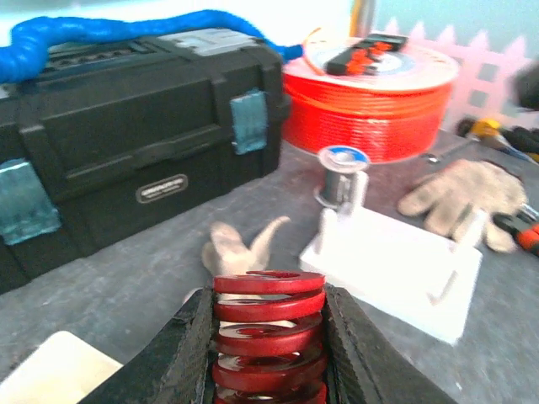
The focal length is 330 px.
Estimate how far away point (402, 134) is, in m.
0.510
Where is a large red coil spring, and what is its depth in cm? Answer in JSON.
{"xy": [269, 332], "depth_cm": 8.2}
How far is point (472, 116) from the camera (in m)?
0.681
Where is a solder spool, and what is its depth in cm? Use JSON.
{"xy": [340, 172], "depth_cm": 41.6}
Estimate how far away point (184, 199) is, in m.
0.422
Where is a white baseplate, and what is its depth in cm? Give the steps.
Location: (396, 265)
Edge pixels: (326, 208), (475, 284)
Apparent size = √((475 - 326)² + (284 - 208)²) = 167 px
Actual size ≈ 17.2 cm
Depth = focal length · actual size / apparent size = 330 · 17.2 / 167 = 34.0 cm
